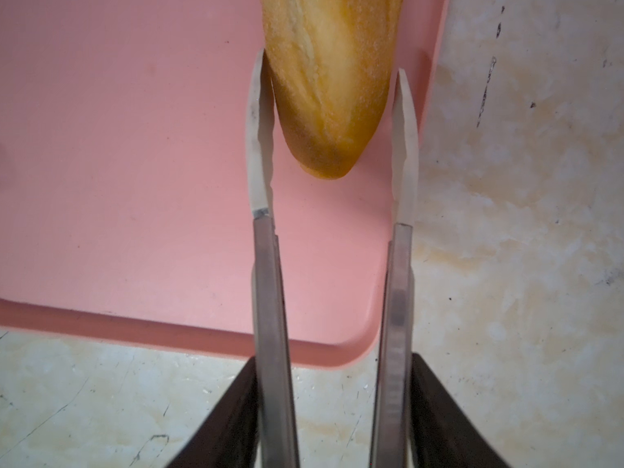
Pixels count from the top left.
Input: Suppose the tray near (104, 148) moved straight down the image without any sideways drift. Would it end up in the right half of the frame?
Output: no
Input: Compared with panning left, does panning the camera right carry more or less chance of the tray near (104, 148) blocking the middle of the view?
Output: less
